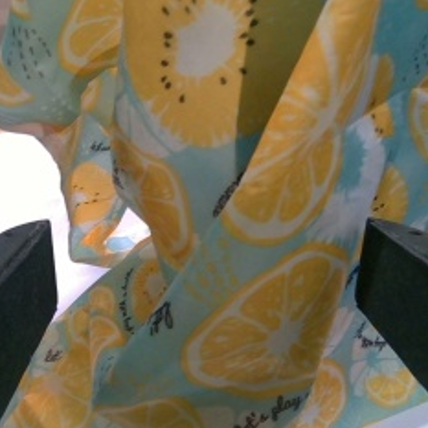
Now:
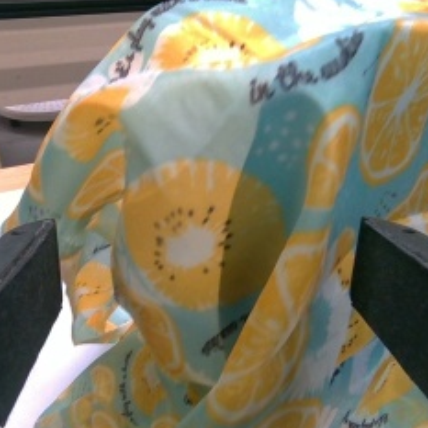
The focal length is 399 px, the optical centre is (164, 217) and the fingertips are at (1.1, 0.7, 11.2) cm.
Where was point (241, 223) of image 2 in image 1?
[269, 3]
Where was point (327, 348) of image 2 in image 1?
[360, 193]
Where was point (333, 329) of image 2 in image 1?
[366, 174]
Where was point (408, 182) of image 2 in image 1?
out of view
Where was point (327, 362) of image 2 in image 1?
[360, 210]
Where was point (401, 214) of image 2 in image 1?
out of view
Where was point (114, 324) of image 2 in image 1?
[114, 249]
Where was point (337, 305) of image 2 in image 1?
[371, 150]
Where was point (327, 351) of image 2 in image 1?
[360, 197]
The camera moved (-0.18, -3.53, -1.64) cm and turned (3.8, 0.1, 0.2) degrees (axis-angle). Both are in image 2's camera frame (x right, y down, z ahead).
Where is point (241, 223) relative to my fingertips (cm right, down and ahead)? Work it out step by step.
In image 1: (269, 3)
Lens distortion: small
Corrected for the turn = (269, 3) rotated by (-3.8, -0.1, -0.2) degrees = (264, 36)
Shift in y = 36 - 223 = -187 px
Pixels from centre = 36 - 217 = -181 px
Depth = (focal length * move down - pixels from centre * move ahead) / shift = (399 * (-3.53) - (-181) * (-1.64)) / (-187) = (-1408.47 - 296.84) / (-187) = -1705.31 / (-187) = 9.1 cm
Right of the camera = (x - centre x) * depth / focal length = (241 - 164) * 9.1 / 399 = 1.8 cm
Down from the camera = (y - centre y) * depth / focal length = (223 - 217) * 9.1 / 399 = 0.1 cm
Offset = (right, down, depth) - fingertips = (1.8, 0.1, 9.1) - (1.1, 0.7, 11.2) = (0.7, -0.6, -2.1) cm
Would closing now pinch that exact spot? maybe
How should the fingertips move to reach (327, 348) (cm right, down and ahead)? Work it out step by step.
In image 1: (360, 193)
Lens distortion: small
Corrected for the turn = (360, 193) rotated by (-3.8, -0.1, -0.2) degrees = (359, 219)
Shift in y = 219 - 348 = -129 px
Pixels from centre = 219 - 217 = 2 px
Depth = (focal length * move down - pixels from centre * move ahead) / shift = (399 * (-3.53) - 2 * (-1.64)) / (-129) = (-1408.47 - (-3.28)) / (-129) = -1405.19 / (-129) = 10.9 cm
Right of the camera = (x - centre x) * depth / focal length = (327 - 164) * 10.9 / 399 = 4.5 cm
Down from the camera = (y - centre y) * depth / focal length = (348 - 217) * 10.9 / 399 = 3.6 cm
Offset = (right, down, depth) - fingertips = (4.5, 3.6, 10.9) - (1.1, 0.7, 11.2) = (3.4, 2.9, -0.3) cm
Would closing now pinch that exact spot? no
